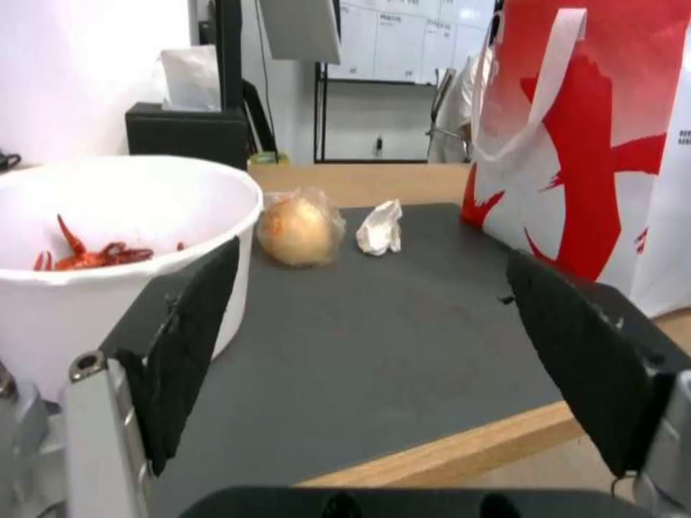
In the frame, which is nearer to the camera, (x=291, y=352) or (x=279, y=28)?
(x=291, y=352)

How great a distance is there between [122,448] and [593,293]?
110mm

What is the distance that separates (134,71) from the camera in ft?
2.23

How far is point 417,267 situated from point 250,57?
2.59m

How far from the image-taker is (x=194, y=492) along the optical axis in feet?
0.71

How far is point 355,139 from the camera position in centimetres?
315.4

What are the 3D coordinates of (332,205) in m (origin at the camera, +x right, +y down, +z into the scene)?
(-0.017, -0.054, 0.454)

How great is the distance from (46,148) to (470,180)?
2.613 feet

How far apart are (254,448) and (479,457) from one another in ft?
0.54

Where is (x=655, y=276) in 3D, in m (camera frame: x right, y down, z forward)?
(0.341, 0.013, 0.380)

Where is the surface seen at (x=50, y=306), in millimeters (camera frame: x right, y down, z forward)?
(-181, 21, 211)

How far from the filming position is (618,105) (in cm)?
34.4

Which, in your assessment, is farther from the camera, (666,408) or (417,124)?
(417,124)

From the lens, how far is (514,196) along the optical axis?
47.1cm

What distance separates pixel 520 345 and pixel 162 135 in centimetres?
61.2

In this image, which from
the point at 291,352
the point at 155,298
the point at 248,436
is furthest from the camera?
the point at 291,352

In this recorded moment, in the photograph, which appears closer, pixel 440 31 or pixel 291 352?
pixel 291 352

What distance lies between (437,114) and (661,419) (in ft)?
7.92

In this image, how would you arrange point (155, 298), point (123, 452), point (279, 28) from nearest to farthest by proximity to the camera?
point (123, 452) < point (155, 298) < point (279, 28)

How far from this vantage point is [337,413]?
272 millimetres

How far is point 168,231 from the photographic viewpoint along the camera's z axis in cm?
40.1

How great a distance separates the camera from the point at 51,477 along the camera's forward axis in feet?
0.23

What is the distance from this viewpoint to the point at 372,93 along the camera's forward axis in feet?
10.03
